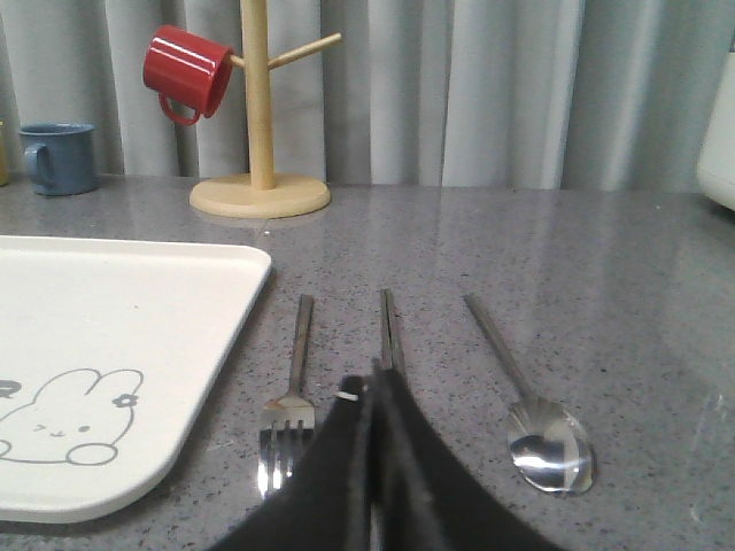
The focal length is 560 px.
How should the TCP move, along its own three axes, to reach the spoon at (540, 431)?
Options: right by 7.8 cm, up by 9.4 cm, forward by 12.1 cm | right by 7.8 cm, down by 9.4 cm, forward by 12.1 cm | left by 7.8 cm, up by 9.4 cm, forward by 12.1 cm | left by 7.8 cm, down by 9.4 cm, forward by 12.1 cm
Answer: right by 7.8 cm, down by 9.4 cm, forward by 12.1 cm
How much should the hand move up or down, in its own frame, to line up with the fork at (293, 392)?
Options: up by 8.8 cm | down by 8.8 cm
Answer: down by 8.8 cm
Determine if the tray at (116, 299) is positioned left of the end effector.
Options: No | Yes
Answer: Yes
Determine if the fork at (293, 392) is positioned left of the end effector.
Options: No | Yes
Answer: Yes
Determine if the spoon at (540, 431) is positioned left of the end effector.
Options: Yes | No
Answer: No
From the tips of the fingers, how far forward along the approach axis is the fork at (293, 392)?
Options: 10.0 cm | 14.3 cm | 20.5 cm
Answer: 14.3 cm
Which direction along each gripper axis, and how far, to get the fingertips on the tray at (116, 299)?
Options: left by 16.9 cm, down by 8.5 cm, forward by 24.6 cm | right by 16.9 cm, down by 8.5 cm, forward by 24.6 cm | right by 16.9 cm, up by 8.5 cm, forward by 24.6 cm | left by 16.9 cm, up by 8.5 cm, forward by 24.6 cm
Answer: left by 16.9 cm, down by 8.5 cm, forward by 24.6 cm
